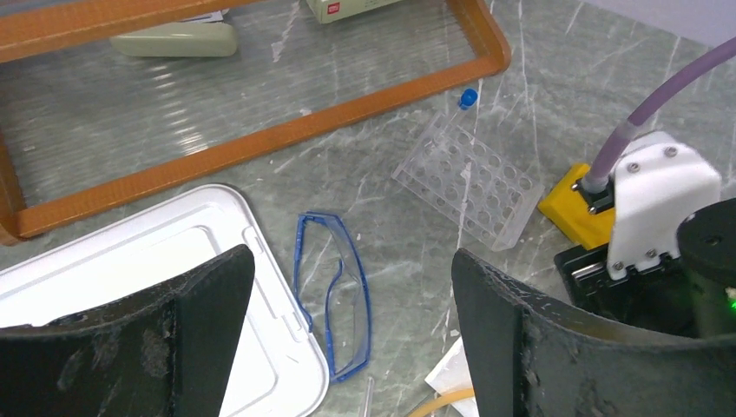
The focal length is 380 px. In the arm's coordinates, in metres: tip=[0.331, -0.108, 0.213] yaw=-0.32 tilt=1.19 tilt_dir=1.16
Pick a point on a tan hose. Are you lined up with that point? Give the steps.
Tan hose: pixel (463, 394)
Spot straight below the gripper: (312, 292)
Offset right in the image: about 0.129 m
Offset up in the image: about -0.084 m
Image right, in the arm's axes = (cos(yaw), sin(yaw)) = (cos(-0.32), sin(-0.32)) = (0.949, -0.315)
Image up, in the arm's axes = (-sin(yaw), cos(yaw)) = (0.315, 0.949)
Move = offset right * image right + offset up * image up = 0.129 * (0.949, -0.315) + (-0.084) * (0.315, 0.949) = (0.096, -0.120) m
Goal = tip + move = (0.331, -0.108) + (0.096, -0.120) = (0.427, -0.228) m
Distance to move = sqrt(0.096^2 + (-0.120)^2) = 0.154 m
Lined up (within 0.02 m)? 0.154 >= 0.02, so no
